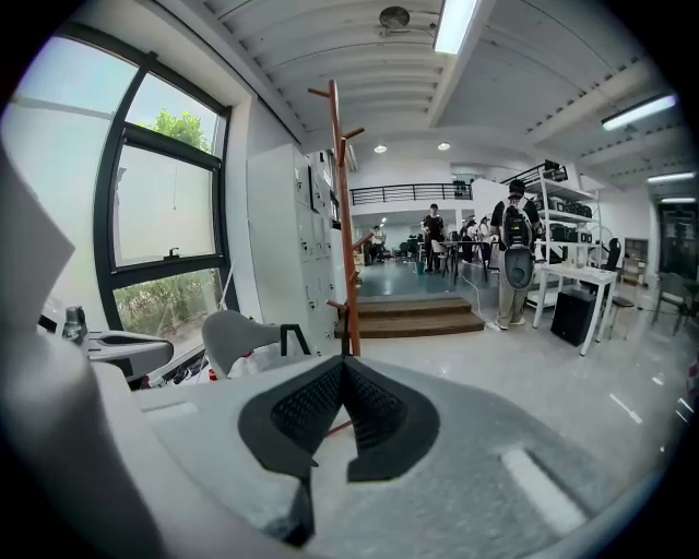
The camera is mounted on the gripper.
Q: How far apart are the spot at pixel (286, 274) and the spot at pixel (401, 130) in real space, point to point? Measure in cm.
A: 234.8 cm
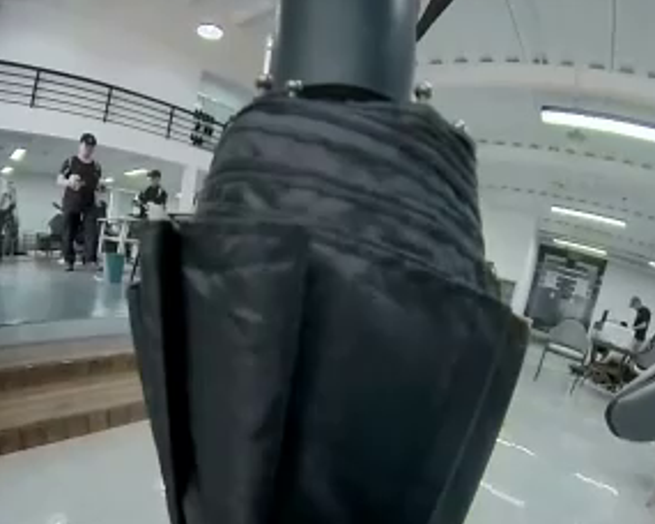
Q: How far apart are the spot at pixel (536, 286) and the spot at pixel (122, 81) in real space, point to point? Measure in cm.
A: 885.0 cm
